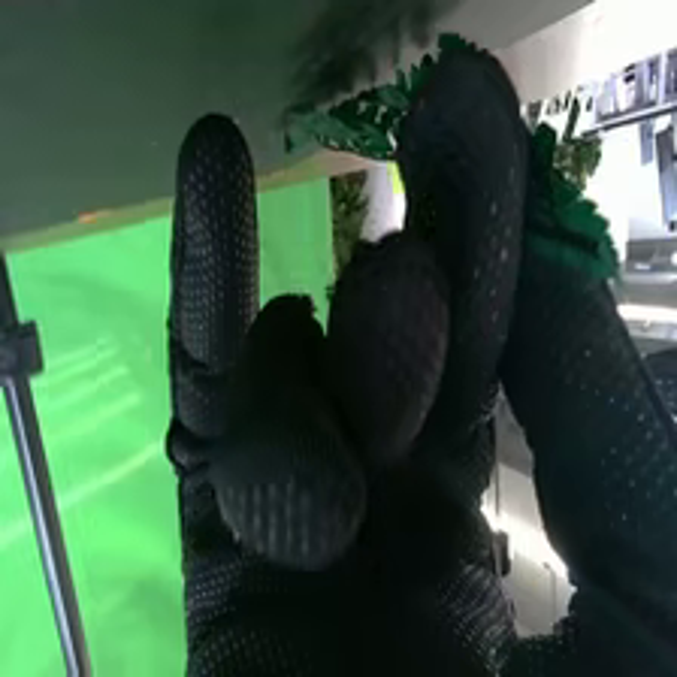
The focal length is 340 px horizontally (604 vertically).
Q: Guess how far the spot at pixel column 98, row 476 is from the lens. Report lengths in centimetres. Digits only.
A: 99.5
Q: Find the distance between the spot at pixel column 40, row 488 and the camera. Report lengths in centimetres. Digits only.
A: 35.5
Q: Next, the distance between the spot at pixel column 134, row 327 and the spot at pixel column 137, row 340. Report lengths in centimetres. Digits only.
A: 2.2
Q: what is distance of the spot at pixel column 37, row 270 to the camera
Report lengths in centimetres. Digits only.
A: 89.3
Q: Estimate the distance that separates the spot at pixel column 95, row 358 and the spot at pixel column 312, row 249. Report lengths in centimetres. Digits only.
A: 77.8
